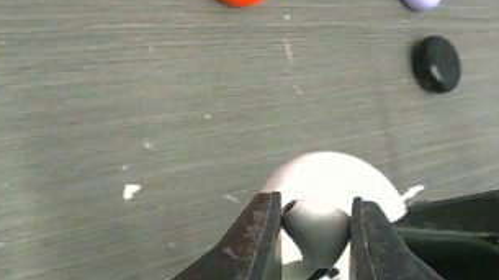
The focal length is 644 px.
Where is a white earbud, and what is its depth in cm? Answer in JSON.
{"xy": [320, 231], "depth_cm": 14.8}
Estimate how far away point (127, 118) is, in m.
0.345
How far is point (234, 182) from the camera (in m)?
0.385
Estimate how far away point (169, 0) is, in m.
0.377
